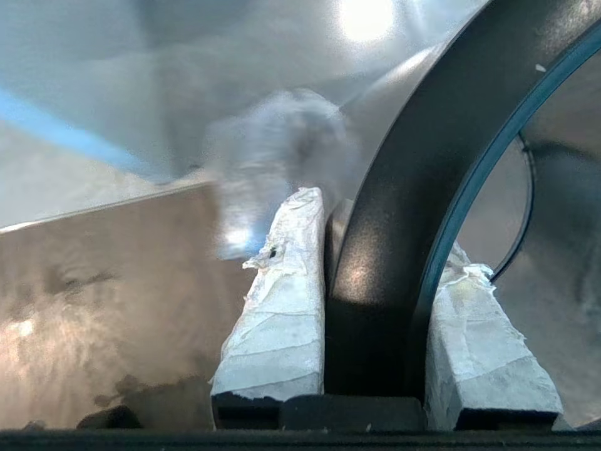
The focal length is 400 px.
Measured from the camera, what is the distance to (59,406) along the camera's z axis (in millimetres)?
758

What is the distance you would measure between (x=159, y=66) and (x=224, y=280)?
44.8 cm

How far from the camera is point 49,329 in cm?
76.6

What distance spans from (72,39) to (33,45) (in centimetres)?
8.9

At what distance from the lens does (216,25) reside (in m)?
0.84

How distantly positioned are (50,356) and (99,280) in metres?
0.16

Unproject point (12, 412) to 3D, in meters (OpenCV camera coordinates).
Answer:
(-0.519, 0.338, 0.758)

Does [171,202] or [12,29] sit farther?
[171,202]

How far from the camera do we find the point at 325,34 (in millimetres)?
835

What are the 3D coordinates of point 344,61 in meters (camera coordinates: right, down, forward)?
(0.092, -0.340, 0.830)

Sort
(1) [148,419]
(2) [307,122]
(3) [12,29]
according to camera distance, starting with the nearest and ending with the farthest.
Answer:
1. (3) [12,29]
2. (2) [307,122]
3. (1) [148,419]

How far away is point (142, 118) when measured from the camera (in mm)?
680

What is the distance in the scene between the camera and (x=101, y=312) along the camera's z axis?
0.77 m

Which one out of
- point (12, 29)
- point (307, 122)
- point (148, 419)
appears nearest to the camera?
point (12, 29)

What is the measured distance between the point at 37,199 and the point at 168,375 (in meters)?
0.41

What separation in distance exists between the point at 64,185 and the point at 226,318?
399 mm

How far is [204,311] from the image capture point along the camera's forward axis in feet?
2.52

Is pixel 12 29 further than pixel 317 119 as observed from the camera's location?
No

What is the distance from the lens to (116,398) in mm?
758

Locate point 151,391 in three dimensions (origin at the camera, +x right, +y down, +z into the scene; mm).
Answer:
(-273, 306, 758)

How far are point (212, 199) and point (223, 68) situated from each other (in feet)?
0.89

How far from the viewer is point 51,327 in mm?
766

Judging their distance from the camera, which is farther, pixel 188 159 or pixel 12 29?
pixel 188 159
